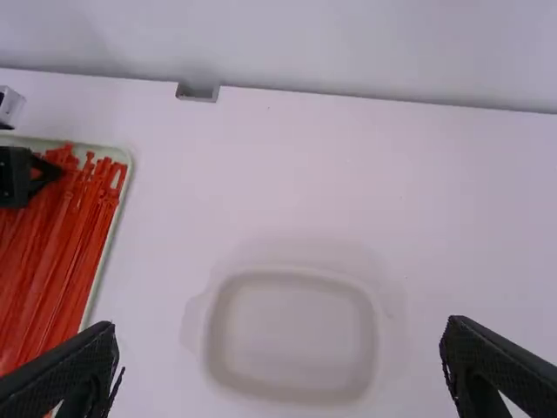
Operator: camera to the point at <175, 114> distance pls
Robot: Around 50.7 centimeters.
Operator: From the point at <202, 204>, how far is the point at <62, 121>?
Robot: Around 26.1 centimeters.
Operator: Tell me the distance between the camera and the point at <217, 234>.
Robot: Around 44.3 centimeters.
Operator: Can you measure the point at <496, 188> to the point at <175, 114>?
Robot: Around 46.5 centimeters.
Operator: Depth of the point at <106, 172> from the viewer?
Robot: Around 46.6 centimeters.
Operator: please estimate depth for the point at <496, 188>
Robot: Around 45.8 centimeters.
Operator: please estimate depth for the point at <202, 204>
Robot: Around 45.7 centimeters.
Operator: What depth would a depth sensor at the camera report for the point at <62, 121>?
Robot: Around 50.7 centimeters.
